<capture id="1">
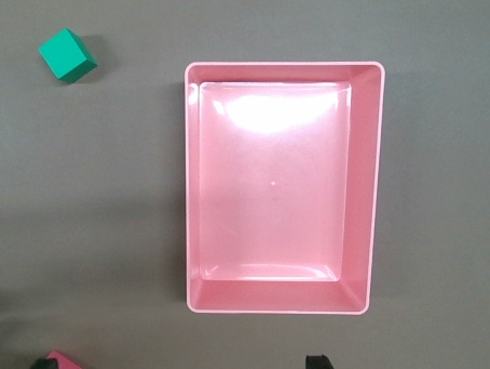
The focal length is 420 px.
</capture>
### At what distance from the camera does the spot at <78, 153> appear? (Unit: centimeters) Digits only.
62.2

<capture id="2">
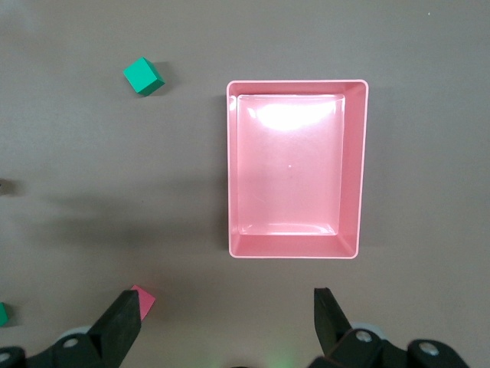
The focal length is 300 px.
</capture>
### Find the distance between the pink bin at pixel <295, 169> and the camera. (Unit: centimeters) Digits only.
63.0

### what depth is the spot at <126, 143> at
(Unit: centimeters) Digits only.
63.9

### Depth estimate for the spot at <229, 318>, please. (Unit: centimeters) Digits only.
70.7

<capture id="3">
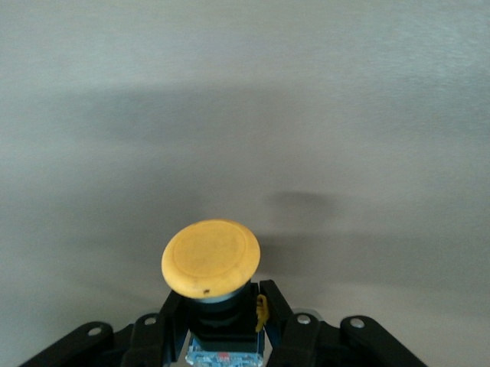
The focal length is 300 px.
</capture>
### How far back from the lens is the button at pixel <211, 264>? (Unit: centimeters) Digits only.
12.3

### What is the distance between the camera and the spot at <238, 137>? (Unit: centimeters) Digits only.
18.2

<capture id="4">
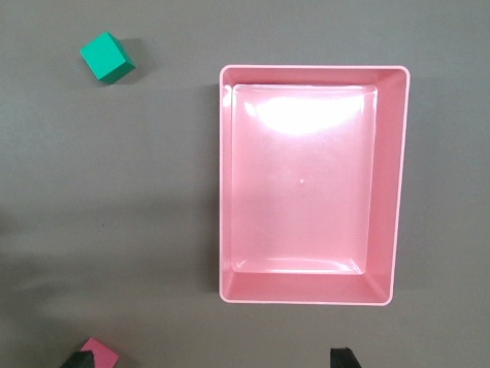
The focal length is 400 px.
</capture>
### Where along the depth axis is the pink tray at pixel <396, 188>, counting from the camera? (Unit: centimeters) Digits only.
53.7

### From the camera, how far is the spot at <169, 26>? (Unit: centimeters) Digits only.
61.3

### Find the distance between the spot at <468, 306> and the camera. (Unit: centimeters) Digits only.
65.4

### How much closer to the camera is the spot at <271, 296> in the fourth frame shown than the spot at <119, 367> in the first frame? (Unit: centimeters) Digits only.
9.3

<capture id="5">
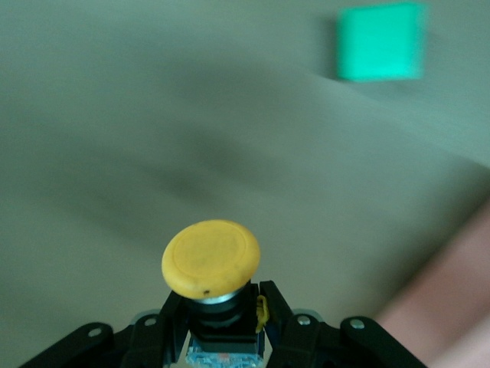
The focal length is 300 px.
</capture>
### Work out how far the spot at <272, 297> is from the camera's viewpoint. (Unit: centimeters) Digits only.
13.6

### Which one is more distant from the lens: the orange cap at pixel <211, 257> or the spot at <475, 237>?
spot at <475, 237>

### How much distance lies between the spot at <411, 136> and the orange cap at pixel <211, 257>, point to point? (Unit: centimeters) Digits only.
23.5

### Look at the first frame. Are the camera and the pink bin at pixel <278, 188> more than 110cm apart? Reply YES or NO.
NO

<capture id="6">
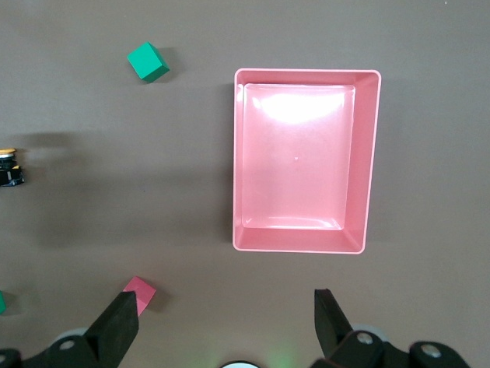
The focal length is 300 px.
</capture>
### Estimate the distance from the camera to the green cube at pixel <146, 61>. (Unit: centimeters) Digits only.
55.1

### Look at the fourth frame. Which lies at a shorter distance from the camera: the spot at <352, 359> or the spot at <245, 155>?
spot at <352, 359>

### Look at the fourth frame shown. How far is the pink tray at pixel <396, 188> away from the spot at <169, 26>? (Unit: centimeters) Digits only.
40.6

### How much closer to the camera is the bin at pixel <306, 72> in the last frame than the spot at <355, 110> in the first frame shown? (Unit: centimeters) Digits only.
10.9

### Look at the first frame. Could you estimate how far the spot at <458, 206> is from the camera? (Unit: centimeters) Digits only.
65.2

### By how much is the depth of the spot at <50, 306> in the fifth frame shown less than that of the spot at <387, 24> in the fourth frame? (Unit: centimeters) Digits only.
14.9

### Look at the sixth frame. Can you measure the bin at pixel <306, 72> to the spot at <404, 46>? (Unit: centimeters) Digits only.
22.8

